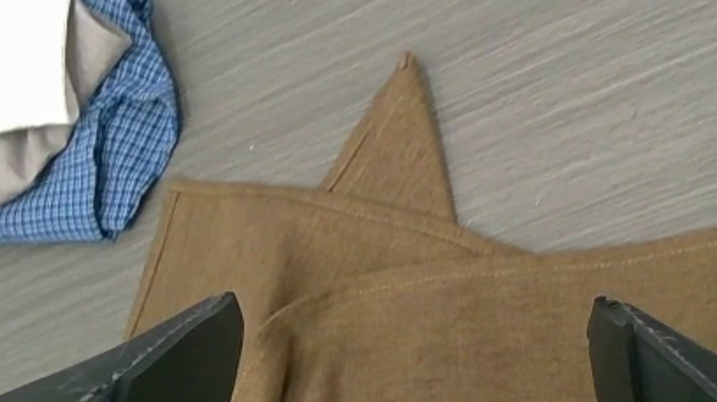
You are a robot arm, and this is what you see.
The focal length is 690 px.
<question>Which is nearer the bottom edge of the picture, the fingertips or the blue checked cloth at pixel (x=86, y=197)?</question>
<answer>The fingertips</answer>
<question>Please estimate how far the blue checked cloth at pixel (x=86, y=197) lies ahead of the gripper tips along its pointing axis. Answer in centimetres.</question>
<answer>22.8</answer>
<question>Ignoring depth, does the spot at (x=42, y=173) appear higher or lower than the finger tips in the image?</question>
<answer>Higher</answer>
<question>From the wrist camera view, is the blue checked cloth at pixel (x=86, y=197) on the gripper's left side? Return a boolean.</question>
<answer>True</answer>
